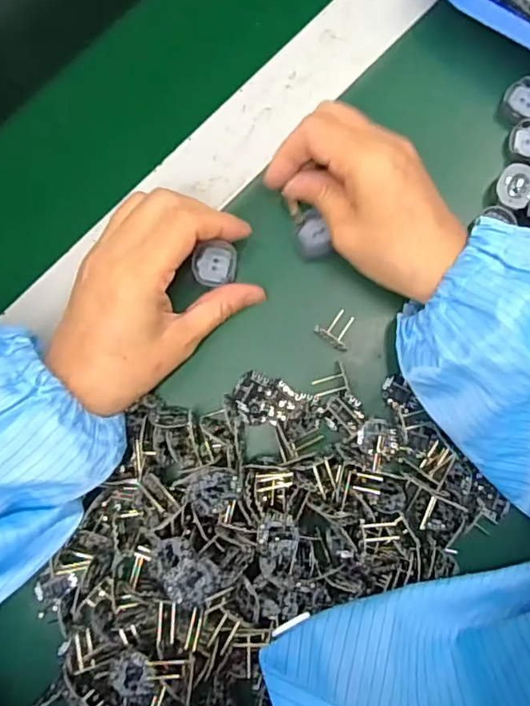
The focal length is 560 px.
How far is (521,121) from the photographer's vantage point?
0.331 metres

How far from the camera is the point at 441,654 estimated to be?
28.7 cm

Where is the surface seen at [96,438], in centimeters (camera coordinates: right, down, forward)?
(-8.3, 4.3, 30.1)

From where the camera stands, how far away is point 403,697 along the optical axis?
0.864 ft

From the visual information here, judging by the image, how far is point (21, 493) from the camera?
0.312 meters

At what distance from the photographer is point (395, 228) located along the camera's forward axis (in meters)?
0.276

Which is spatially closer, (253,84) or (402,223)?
(402,223)

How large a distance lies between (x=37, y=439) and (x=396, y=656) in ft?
0.658

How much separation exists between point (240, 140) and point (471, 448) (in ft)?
0.775

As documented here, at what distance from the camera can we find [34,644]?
0.350 metres

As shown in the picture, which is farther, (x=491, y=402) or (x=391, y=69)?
(x=391, y=69)

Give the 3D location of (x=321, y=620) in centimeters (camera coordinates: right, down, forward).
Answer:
(2.9, 13.0, 27.9)

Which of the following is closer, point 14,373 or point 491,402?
point 491,402

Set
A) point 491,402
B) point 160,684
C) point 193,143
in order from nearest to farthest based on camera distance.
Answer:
point 491,402 < point 160,684 < point 193,143

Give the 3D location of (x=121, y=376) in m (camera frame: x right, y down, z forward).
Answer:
(-0.072, 0.011, 0.305)

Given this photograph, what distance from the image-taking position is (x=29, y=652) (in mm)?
348

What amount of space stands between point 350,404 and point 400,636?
0.417 feet

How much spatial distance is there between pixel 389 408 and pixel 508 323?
10.8cm

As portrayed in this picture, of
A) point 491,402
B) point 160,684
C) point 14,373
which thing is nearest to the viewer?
point 491,402

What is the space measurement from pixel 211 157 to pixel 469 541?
0.287 metres

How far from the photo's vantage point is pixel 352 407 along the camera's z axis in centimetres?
34.1

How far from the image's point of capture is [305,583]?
0.318 metres

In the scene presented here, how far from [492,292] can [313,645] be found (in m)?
0.186
